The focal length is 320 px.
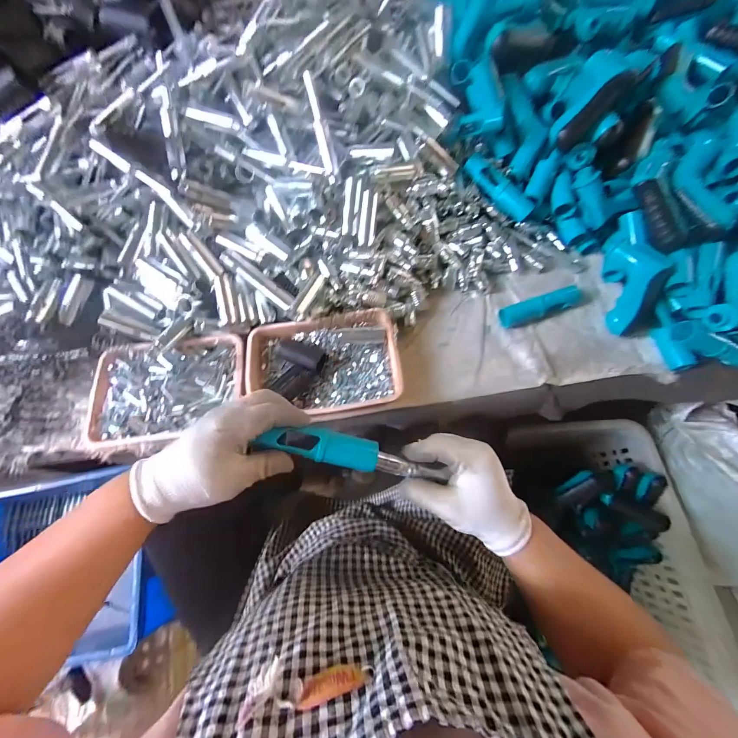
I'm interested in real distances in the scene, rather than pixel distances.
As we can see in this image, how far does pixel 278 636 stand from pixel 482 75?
2.280 ft

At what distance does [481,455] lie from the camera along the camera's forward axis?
0.308 m

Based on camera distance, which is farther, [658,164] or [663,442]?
[663,442]

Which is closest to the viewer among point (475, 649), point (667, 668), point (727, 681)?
point (475, 649)

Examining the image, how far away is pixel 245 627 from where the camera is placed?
0.853 feet

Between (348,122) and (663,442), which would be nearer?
(348,122)

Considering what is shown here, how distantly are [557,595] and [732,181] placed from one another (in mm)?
620

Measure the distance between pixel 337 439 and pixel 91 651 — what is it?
0.786 meters

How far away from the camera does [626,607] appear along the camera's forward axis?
0.303 metres

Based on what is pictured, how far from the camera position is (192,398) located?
1.435ft

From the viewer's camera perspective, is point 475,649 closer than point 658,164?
Yes

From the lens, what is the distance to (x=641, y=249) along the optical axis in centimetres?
46.7

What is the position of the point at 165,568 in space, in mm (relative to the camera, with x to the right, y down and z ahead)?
(-321, 315, 513)

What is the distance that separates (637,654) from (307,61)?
28.34 inches

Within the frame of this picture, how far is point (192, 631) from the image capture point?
1.652 ft

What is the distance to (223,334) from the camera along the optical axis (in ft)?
1.511

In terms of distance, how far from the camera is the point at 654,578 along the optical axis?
0.698 m

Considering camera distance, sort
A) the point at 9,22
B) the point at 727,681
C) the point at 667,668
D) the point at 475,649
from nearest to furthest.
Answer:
the point at 475,649, the point at 667,668, the point at 9,22, the point at 727,681

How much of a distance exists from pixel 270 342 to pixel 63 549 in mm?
300

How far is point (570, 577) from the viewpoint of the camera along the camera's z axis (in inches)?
11.99

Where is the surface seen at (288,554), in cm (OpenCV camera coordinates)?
(-12.3, 28.3, 49.6)

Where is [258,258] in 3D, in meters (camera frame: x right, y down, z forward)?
(-0.156, -0.155, 0.457)

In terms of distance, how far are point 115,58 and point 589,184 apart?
25.96 inches
